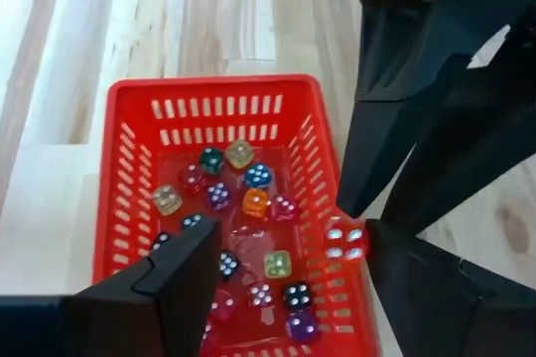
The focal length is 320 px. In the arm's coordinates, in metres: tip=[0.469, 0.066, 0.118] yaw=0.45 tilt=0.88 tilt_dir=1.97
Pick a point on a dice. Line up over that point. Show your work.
Dice: pixel (297, 297)
Spot straight below the gripper: (274, 290)
Gap right in the picture ≈ 0.012 m
Gap up in the picture ≈ -0.005 m
Picture right, in the arm's axes = (cos(yaw), sin(yaw)) = (cos(0.45), sin(0.45)) = (0.900, 0.435)
Picture up, in the arm's axes = (-sin(yaw), cos(yaw)) = (-0.435, 0.900)
Move = gap right · picture right + gap up · picture up = 0.012 · (0.900, 0.435) + (-0.005) · (-0.435, 0.900) = (0.013, 0.001) m
New position = tip + move = (0.469, 0.066) + (0.013, 0.001) = (0.482, 0.067) m
Distance to move = √(0.013² + 0.001²) = 0.013 m
Lined up to begin with (within 0.02 m)? 0.013 < 0.02, so yes
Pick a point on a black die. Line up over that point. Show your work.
Black die: pixel (228, 262)
Spot straight below the gripper: (274, 290)
Gap right in the picture ≈ -0.026 m
Gap up in the picture ≈ 0.014 m
Picture right, in the arm's axes = (cos(yaw), sin(yaw)) = (cos(0.45), sin(0.45)) = (0.900, 0.435)
Picture up, in the arm's axes = (-sin(yaw), cos(yaw)) = (-0.435, 0.900)
Move = gap right · picture right + gap up · picture up = -0.026 · (0.900, 0.435) + 0.014 · (-0.435, 0.900) = (-0.029, 0.001) m
New position = tip + move = (0.469, 0.066) + (-0.029, 0.001) = (0.440, 0.067) m
Distance to move = √((-0.029)² + 0.001²) = 0.029 m
Lined up to begin with (within 0.02 m)? 0.029 ≥ 0.02, so no
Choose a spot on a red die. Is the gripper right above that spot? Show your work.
Red die: pixel (284, 206)
Spot straight below the gripper: (274, 290)
Gap right in the picture ≈ 0.007 m
Gap up in the picture ≈ 0.048 m
Picture right, in the arm's axes = (cos(yaw), sin(yaw)) = (cos(0.45), sin(0.45)) = (0.900, 0.435)
Picture up, in the arm's axes = (-sin(yaw), cos(yaw)) = (-0.435, 0.900)
Move = gap right · picture right + gap up · picture up = 0.007 · (0.900, 0.435) + 0.048 · (-0.435, 0.900) = (-0.015, 0.046) m
New position = tip + move = (0.469, 0.066) + (-0.015, 0.046) = (0.454, 0.112) m
Distance to move = √((-0.015)² + 0.046²) = 0.048 m
Lined up (within 0.02 m)? 0.048 ≥ 0.02, so no
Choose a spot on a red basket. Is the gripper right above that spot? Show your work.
Red basket: pixel (178, 115)
Spot straight below the gripper: (274, 290)
Gap right in the picture ≈ -0.059 m
Gap up in the picture ≈ 0.091 m
Picture right, in the arm's axes = (cos(yaw), sin(yaw)) = (cos(0.45), sin(0.45)) = (0.900, 0.435)
Picture up, in the arm's axes = (-sin(yaw), cos(yaw)) = (-0.435, 0.900)
Move = gap right · picture right + gap up · picture up = -0.059 · (0.900, 0.435) + 0.091 · (-0.435, 0.900) = (-0.093, 0.056) m
New position = tip + move = (0.469, 0.066) + (-0.093, 0.056) = (0.376, 0.122) m
Distance to move = √((-0.093)² + 0.056²) = 0.109 m
Lined up (within 0.02 m)? 0.109 ≥ 0.02, so no
